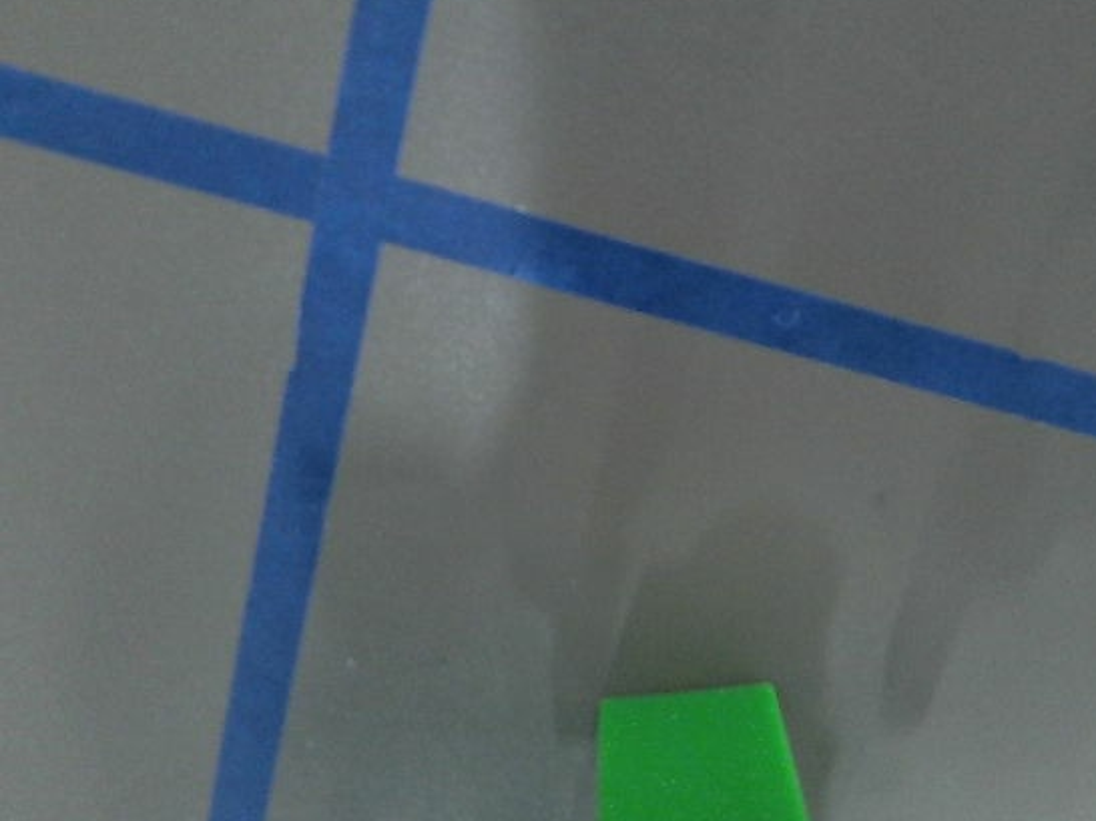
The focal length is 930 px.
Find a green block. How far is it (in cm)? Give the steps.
Position in the image: (703, 805)
Opposite edges: (599, 784), (799, 784)
Span in pixels = 799 - 599 = 200 px
Actual span ~ 3.2 cm
Depth = focal length * actual span / span in pixels = 930 * 3.2 / 200 = 14.9 cm
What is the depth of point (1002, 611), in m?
0.170
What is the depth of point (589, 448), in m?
0.157
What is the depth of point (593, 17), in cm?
13.5
